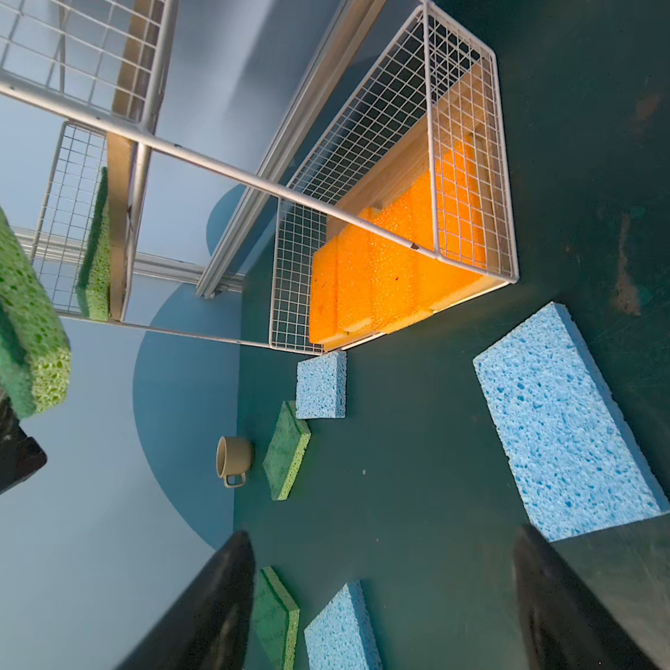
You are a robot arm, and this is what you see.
the light blue sponge at (346, 667) offset from gripper (L/R) (mm; use signs: + is right): -27
hand move to the green sponge at (10, 318) (mm; count right and up and forward as positive): [-151, +20, +84]
fingertip advance needed to reach the light blue sponge at (346, 667) (mm): 144
